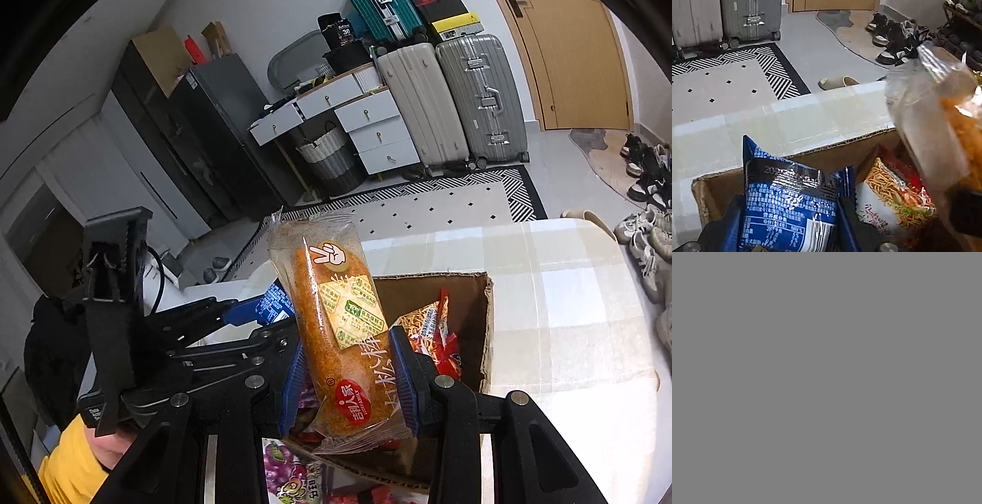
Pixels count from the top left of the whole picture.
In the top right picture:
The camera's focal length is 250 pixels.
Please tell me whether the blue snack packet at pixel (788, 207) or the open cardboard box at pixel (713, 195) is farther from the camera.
The open cardboard box
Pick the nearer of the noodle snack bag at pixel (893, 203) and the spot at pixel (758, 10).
The noodle snack bag at pixel (893, 203)
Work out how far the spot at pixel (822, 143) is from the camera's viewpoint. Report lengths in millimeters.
About 394 mm
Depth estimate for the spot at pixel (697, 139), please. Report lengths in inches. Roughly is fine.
About 14 in
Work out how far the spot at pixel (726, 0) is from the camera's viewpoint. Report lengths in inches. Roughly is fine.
About 49 in
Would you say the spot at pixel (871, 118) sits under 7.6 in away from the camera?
No
